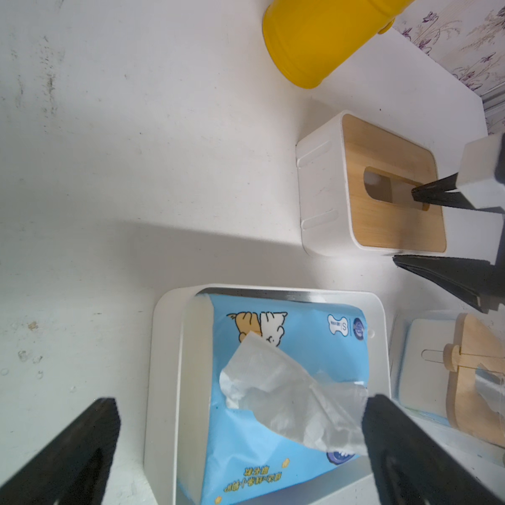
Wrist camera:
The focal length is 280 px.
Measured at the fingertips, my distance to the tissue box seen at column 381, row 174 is 252 millimeters.
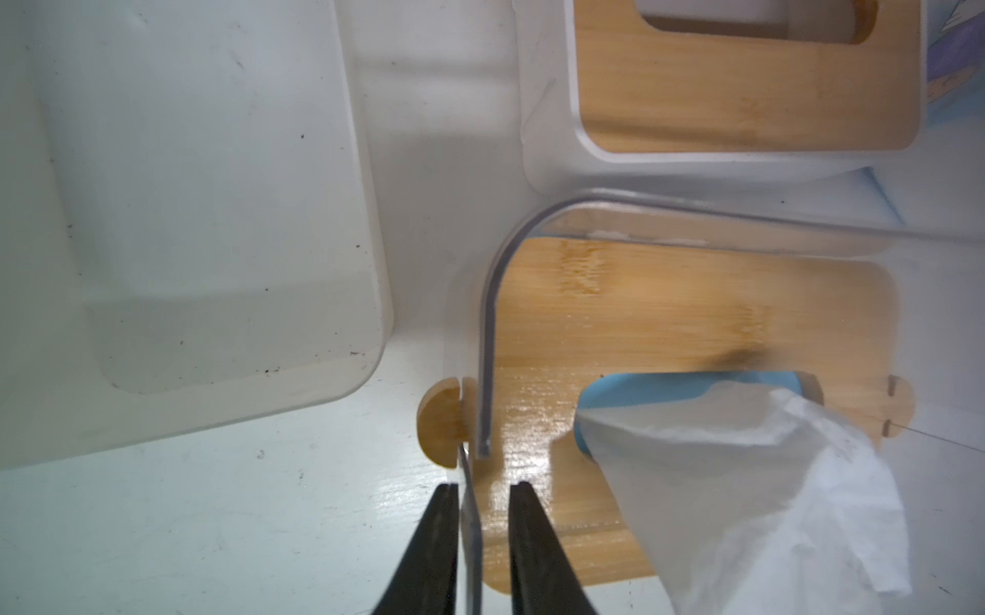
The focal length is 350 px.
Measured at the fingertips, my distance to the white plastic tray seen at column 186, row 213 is 164 millimeters.
